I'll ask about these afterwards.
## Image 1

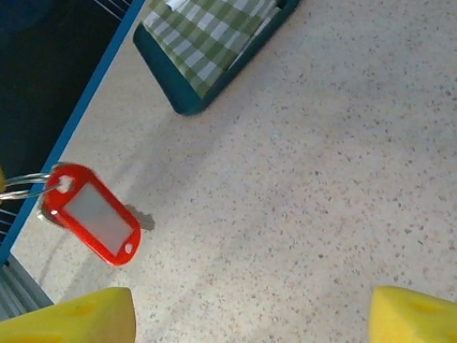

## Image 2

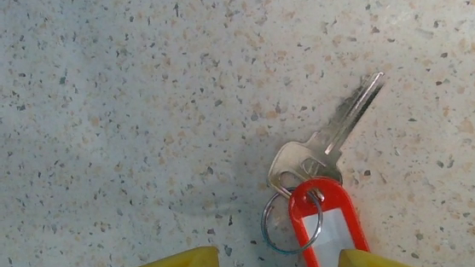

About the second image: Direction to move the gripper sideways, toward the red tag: right.
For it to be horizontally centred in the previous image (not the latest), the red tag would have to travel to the right.
